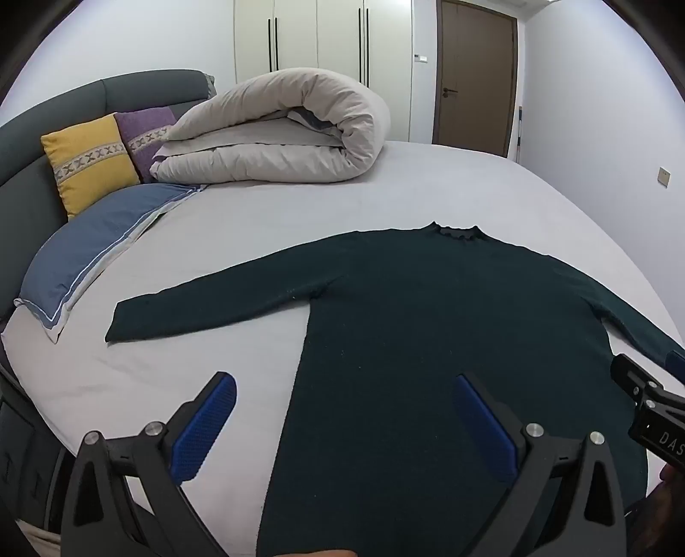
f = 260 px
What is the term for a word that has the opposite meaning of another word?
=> An antonym
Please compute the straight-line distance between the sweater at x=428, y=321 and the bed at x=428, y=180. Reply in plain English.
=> Measured in 3D, the distance from the sweater at x=428, y=321 to the bed at x=428, y=180 is 59.2 centimetres.
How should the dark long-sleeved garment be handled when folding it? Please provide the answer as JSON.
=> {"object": "dark long-sleeved garment", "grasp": "pinch the fabric gently at a sleeve or hem", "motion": "lift slowly and fold inward", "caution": "avoid stretching the neckline"}
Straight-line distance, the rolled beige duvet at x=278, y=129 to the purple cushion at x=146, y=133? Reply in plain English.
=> Measured point to point, the rolled beige duvet at x=278, y=129 and the purple cushion at x=146, y=133 are 70.0 centimetres apart.
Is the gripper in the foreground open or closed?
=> It is open.
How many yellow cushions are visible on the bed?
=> There is one yellow cushion visible on the bed.
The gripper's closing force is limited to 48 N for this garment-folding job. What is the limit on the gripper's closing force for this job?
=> 48 N
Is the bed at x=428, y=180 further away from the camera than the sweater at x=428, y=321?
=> yes
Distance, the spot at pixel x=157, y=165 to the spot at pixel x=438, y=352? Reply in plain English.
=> The spot at pixel x=157, y=165 and the spot at pixel x=438, y=352 are 107.8 centimetres apart.
